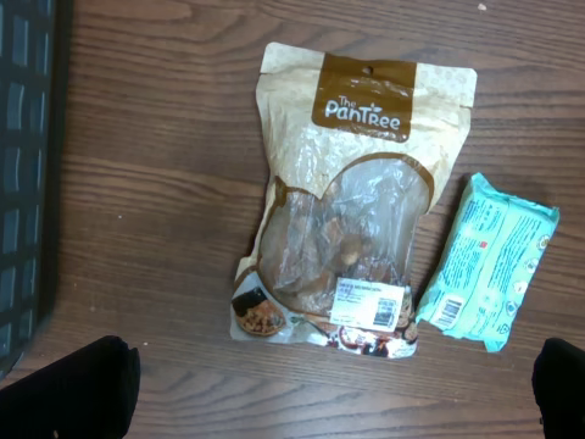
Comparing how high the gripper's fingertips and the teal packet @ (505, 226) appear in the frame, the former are lower.
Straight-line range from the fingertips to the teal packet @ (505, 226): 240mm.
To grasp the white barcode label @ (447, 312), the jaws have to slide right.
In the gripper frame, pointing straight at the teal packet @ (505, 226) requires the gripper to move down.
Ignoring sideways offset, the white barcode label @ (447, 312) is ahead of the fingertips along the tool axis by 172mm.
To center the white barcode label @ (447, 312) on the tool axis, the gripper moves 94mm right and 125mm down.
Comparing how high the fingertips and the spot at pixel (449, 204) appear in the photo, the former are lower.
